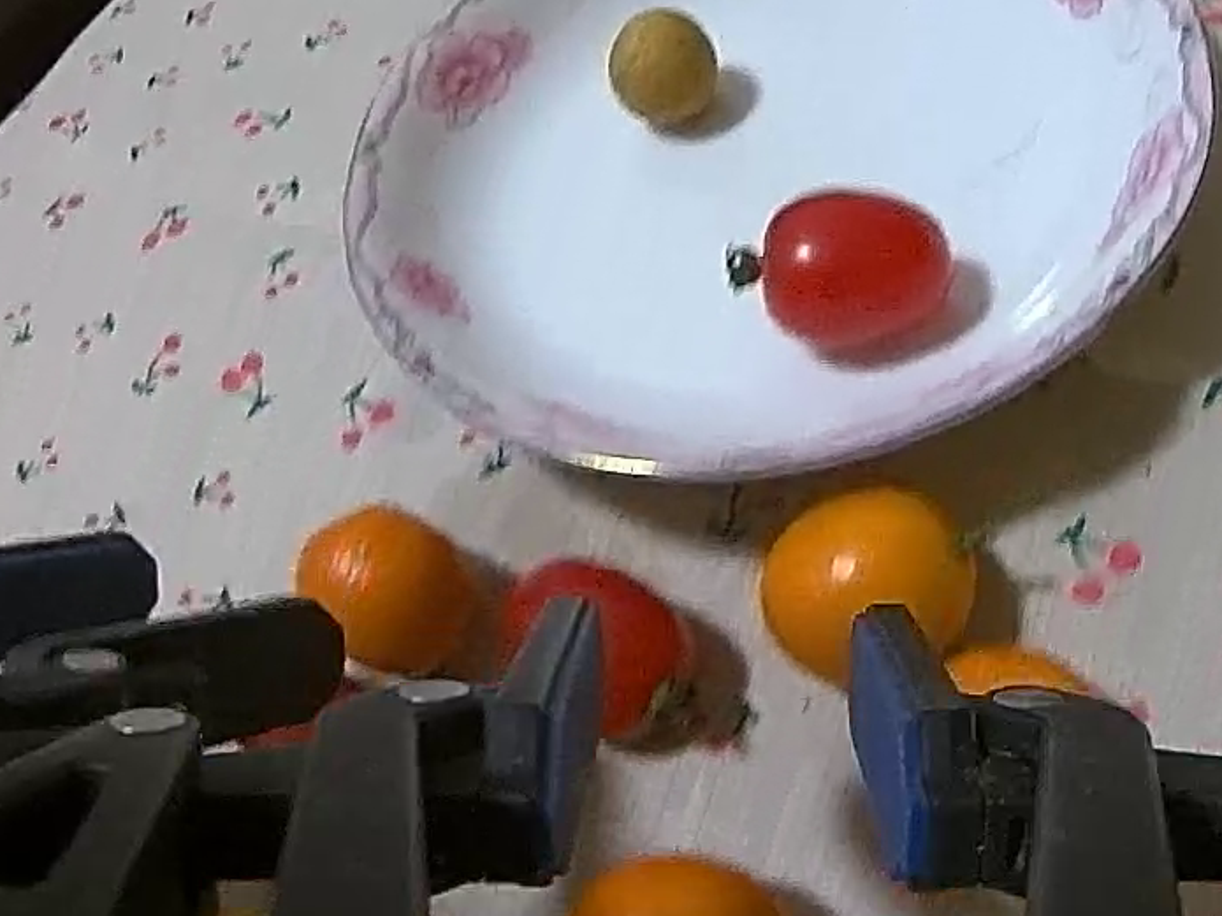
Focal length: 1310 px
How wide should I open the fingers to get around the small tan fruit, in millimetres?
About 25 mm.
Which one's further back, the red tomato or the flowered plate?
The flowered plate.
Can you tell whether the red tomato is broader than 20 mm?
Yes.
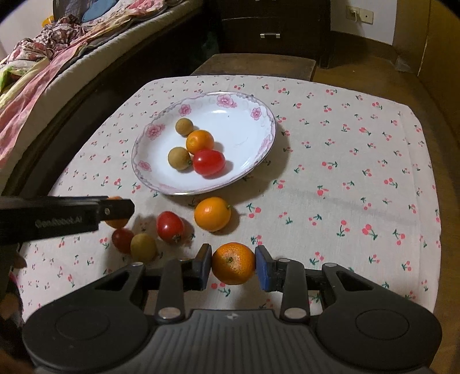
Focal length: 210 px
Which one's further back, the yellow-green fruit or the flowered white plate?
The flowered white plate.
